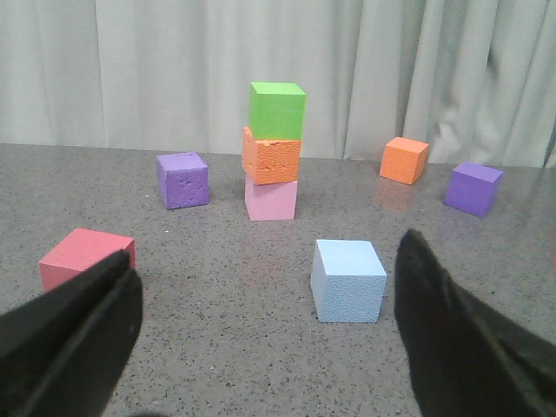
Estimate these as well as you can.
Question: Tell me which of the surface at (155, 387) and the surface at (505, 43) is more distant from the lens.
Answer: The surface at (505, 43).

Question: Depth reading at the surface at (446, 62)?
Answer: 0.783 m.

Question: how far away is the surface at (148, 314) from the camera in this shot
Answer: 0.417 m.

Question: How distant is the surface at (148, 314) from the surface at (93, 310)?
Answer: 0.360 m.

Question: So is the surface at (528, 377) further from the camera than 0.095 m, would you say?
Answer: No.

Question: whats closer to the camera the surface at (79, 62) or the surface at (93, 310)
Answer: The surface at (93, 310).

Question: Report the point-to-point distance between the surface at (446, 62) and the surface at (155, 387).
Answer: 0.712 m.

